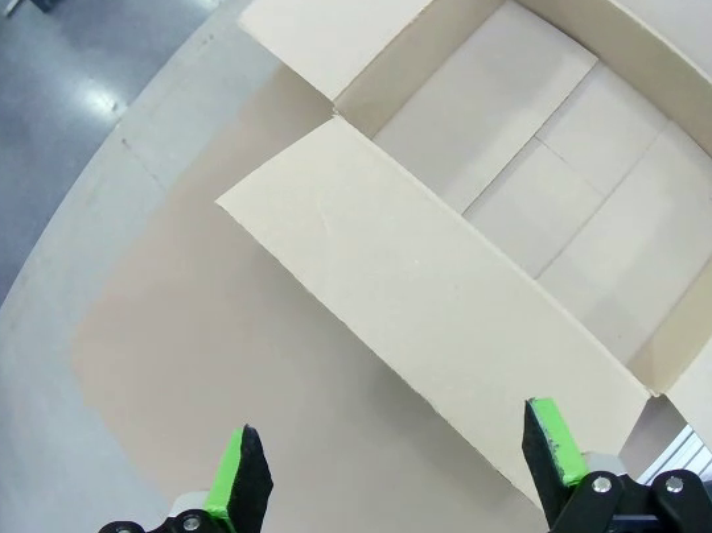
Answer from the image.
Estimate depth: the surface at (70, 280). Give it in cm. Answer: 164.8 cm
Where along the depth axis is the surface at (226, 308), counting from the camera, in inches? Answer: 20.0 in
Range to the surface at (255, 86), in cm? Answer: 153.3 cm
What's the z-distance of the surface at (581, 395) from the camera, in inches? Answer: 12.0 in
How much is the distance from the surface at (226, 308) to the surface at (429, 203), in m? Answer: 0.262 m
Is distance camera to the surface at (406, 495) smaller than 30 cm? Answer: No
